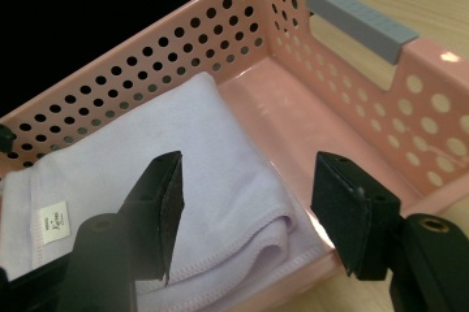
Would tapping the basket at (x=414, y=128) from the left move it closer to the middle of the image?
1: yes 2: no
2
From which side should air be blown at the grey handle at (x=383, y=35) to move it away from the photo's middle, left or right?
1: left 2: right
1
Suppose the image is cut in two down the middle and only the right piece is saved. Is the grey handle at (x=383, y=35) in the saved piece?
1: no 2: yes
2
